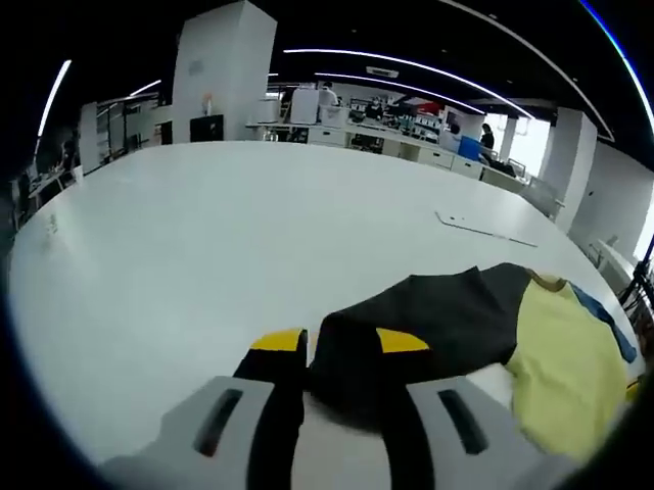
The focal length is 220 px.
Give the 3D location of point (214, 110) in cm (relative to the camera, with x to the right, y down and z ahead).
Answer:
(-137.2, -144.6, 180.7)

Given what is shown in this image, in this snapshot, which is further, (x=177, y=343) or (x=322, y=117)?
(x=322, y=117)

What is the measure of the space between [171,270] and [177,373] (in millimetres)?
124

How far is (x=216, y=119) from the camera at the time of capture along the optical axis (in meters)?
1.778

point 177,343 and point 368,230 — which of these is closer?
point 177,343

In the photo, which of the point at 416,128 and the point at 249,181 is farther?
the point at 416,128

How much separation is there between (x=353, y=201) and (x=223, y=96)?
2.413 metres

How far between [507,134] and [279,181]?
6.695m

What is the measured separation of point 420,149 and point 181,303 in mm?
2329

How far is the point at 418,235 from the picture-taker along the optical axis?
314mm

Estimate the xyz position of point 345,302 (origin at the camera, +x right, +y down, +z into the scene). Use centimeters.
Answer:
(0.8, 5.7, 19.1)

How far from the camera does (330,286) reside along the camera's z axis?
8.11 inches

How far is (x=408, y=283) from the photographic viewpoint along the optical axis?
211mm

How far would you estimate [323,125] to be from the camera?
6.644 feet

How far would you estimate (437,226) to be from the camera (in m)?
0.352

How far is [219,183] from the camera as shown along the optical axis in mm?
407

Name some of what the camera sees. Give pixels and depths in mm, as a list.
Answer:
- black sleeve [429,322]: 172 mm

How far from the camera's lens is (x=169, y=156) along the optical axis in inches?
26.37
